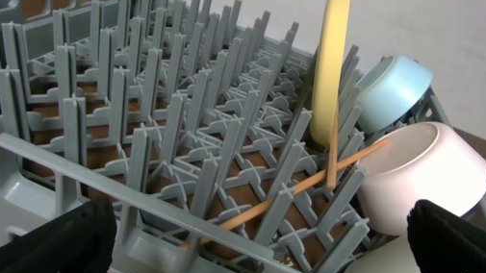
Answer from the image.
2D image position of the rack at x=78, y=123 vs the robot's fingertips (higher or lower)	higher
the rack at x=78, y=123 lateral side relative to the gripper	left
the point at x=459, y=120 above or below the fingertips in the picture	above
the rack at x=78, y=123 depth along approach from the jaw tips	5.0 inches
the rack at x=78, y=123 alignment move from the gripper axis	left by 5.3 inches and down by 1.6 inches
